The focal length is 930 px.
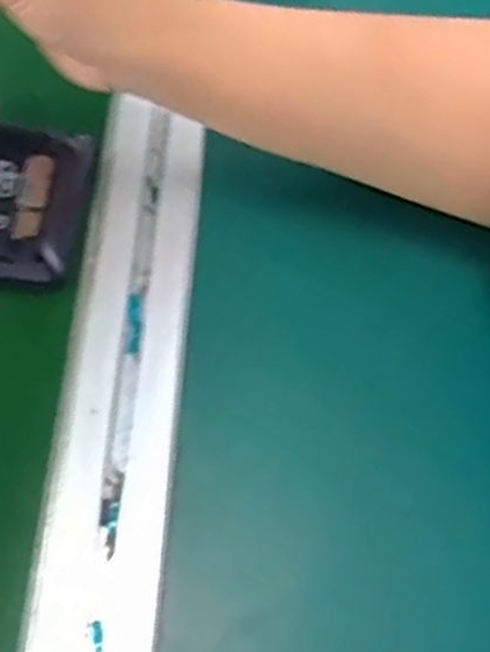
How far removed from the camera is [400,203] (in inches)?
16.15

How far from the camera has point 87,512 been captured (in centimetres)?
36.6

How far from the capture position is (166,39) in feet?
1.186

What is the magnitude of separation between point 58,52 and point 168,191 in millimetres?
93

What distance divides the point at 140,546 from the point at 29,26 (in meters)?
0.208

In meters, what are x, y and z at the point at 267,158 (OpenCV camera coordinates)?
(0.010, -0.074, 0.405)

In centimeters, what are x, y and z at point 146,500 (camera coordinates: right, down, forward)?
(-3.8, 6.7, 36.2)

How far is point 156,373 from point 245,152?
104 mm

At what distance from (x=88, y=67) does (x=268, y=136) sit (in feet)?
0.268

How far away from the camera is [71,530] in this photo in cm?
36.5

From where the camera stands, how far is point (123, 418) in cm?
38.2

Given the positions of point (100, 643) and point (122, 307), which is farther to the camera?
point (122, 307)

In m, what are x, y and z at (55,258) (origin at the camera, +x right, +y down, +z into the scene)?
(-0.082, -0.029, 0.394)

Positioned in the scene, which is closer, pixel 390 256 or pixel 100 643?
pixel 100 643

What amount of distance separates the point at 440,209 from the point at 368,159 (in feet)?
0.130

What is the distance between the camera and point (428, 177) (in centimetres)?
39.8

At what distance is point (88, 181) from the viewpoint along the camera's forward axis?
42.1cm

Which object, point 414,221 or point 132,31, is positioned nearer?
point 132,31

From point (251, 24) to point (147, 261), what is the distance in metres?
0.115

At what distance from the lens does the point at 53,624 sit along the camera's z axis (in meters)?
0.349

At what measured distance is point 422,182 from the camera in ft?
1.317
